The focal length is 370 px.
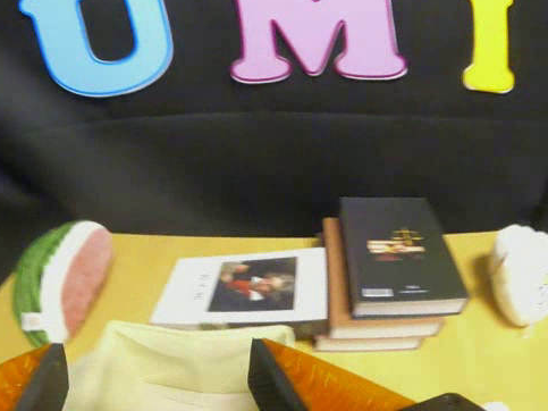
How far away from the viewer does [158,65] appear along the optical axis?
67.7 cm

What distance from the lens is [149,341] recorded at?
0.363m

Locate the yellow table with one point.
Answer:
(502, 366)

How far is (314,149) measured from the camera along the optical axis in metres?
0.802

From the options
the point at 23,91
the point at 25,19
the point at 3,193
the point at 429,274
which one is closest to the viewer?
the point at 429,274

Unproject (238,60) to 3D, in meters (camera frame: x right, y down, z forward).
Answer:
(-0.054, -0.327, 0.688)

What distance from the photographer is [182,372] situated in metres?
0.396

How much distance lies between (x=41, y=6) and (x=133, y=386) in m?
0.838

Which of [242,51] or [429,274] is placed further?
[242,51]

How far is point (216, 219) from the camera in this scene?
0.890 meters

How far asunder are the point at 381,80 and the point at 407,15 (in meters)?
0.176

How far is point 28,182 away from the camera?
31.32 inches

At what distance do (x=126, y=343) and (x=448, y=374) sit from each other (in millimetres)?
465

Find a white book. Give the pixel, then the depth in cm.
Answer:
[245,288], 57.0 cm

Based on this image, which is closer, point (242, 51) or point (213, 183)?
point (242, 51)

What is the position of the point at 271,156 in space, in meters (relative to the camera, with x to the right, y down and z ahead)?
(-0.002, -0.122, 0.807)

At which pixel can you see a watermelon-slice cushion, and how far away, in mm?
(64, 281), 512 mm

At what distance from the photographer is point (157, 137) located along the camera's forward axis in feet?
2.534

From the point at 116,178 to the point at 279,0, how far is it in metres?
0.588

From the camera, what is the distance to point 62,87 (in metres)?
0.690
